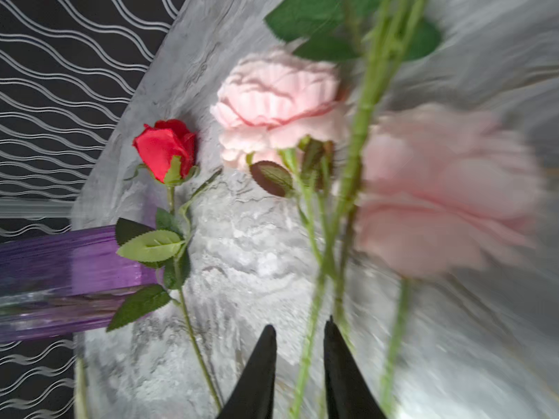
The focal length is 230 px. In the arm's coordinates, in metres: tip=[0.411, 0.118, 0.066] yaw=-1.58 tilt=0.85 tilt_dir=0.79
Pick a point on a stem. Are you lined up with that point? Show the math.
Stem: pixel (401, 316)
Where the gripper would land if it went straight down: (356, 302)
Offset right in the picture ≈ 0.025 m
Offset up in the picture ≈ -0.003 m
Picture right, in the arm's axes = (cos(yaw), sin(yaw)) = (cos(-1.58), sin(-1.58)) = (-0.009, -1.000)
Picture up, in the arm's axes = (-sin(yaw), cos(yaw)) = (1.000, -0.009)
Move = offset right × picture right + offset up × picture up = 0.025 × (-0.009, -1.000) + (-0.003) × (1.000, -0.009) = (-0.003, -0.025) m
New position = tip + move = (0.411, 0.118) + (-0.003, -0.025) = (0.408, 0.093) m
Length of the move = √((-0.003)² + (-0.025)²) = 0.025 m
Lined up (within 0.02 m)? 0.025 ≥ 0.02, so no
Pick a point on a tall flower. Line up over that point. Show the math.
Tall flower: pixel (275, 105)
Where the gripper would land if it went straight down: (356, 302)
Offset right in the picture ≈ -0.004 m
Offset up in the picture ≈ 0.088 m
Picture right, in the arm's axes = (cos(yaw), sin(yaw)) = (cos(-1.58), sin(-1.58)) = (-0.009, -1.000)
Picture up, in the arm's axes = (-sin(yaw), cos(yaw)) = (1.000, -0.009)
Move = offset right × picture right + offset up × picture up = -0.004 × (-0.009, -1.000) + 0.088 × (1.000, -0.009) = (0.088, 0.003) m
New position = tip + move = (0.411, 0.118) + (0.088, 0.003) = (0.499, 0.121) m
Length of the move = √(0.088² + 0.003²) = 0.088 m
Already lined up (within 0.02 m)? 0.088 ≥ 0.02, so no
